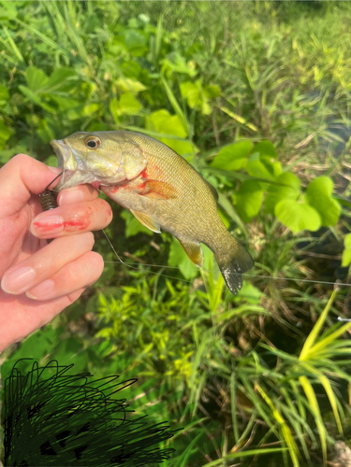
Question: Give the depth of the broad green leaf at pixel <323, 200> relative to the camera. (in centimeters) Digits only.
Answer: 40.2

